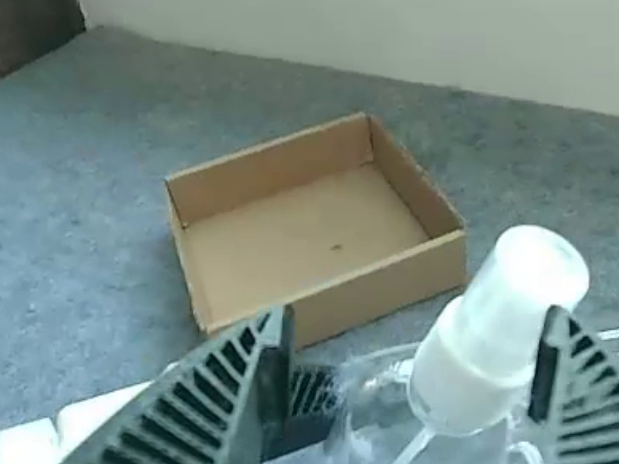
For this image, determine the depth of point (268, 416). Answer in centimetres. Point (268, 416) sits about 12.0cm away.
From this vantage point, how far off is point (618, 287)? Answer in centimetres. Its depth is about 40.3cm.
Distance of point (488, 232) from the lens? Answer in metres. Roughly 0.456m from the viewpoint.
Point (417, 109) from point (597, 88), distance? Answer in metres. Approximately 0.139m.
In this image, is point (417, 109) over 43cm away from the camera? yes
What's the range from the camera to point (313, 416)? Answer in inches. It's roughly 8.6in from the lens.
